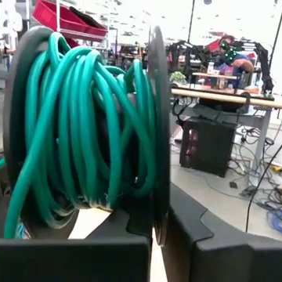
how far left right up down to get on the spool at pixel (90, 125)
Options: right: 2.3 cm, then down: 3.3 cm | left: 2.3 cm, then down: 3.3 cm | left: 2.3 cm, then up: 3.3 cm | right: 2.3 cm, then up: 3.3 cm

left: 2.3 cm, then up: 3.3 cm

